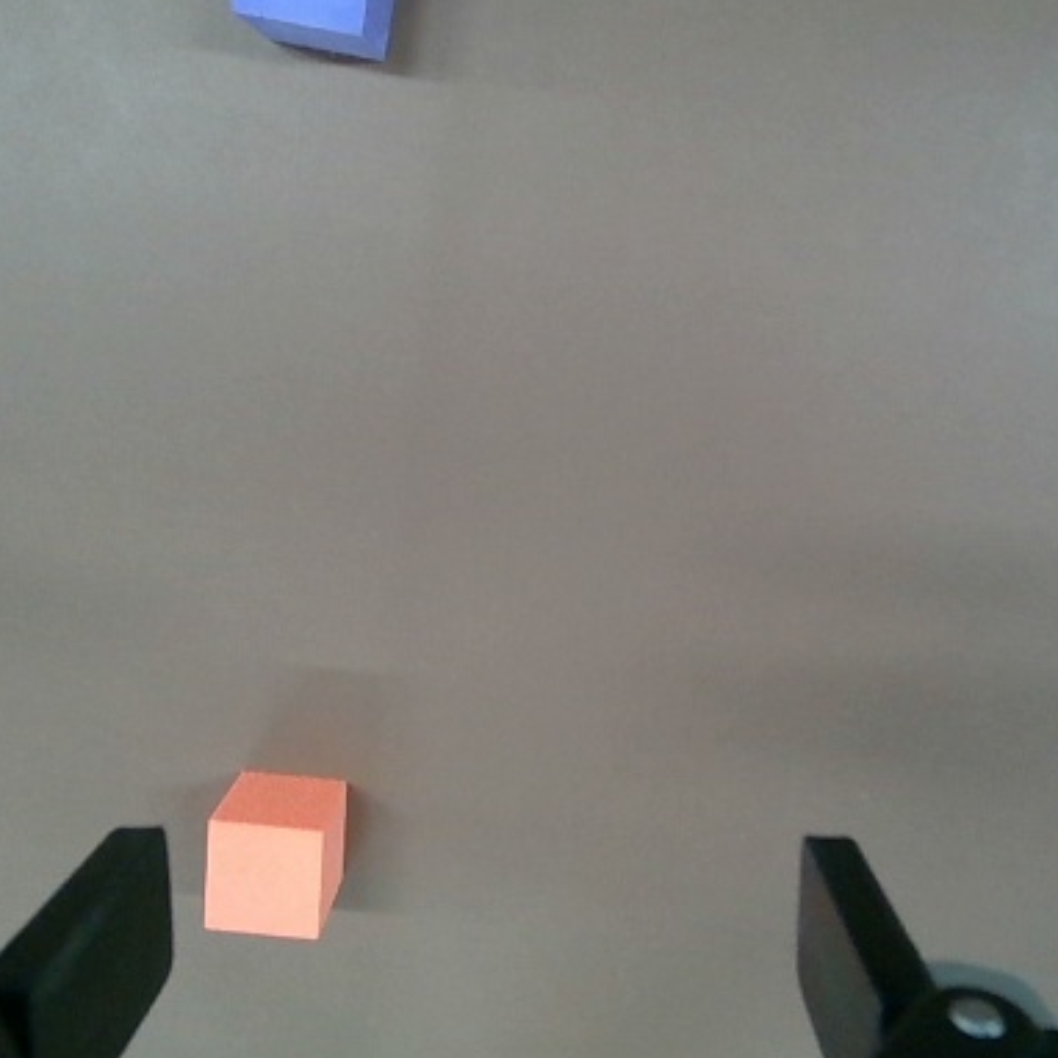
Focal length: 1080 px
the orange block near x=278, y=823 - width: 0.070 m
